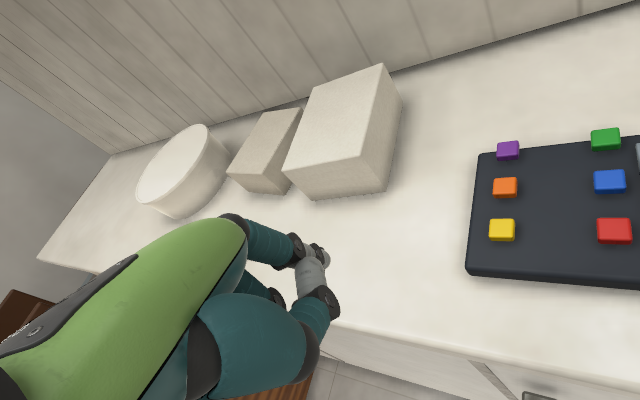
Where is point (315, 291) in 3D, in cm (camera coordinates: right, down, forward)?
(-0.2, 4.2, 15.8)

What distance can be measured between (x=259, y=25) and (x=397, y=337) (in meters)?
0.68

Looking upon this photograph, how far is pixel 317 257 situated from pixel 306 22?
25.48 inches

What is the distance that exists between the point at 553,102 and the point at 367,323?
0.41 m

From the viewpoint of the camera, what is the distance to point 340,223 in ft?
1.94

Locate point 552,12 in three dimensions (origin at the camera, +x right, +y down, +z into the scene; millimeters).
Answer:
(375, -302, 553)

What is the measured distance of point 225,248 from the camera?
116 millimetres

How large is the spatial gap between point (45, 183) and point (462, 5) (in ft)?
7.23

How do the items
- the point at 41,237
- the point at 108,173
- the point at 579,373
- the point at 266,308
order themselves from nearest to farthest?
the point at 266,308 < the point at 579,373 < the point at 108,173 < the point at 41,237

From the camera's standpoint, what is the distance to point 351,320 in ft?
1.57

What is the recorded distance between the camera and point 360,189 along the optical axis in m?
0.58

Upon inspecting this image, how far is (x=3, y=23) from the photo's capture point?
1027mm

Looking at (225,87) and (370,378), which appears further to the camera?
(370,378)

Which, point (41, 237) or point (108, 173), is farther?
point (41, 237)

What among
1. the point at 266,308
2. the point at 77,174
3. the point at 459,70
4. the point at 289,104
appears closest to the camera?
the point at 266,308

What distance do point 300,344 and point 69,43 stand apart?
1.26m

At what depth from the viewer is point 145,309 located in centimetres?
8.1

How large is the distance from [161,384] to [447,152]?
0.55m

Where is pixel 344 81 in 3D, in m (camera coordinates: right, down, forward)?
(0.047, -0.225, 0.651)

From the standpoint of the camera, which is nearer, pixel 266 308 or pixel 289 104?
pixel 266 308

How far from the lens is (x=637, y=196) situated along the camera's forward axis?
1.154 ft

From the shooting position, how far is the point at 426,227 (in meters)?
0.49

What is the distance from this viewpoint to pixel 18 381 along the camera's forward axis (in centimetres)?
6.2
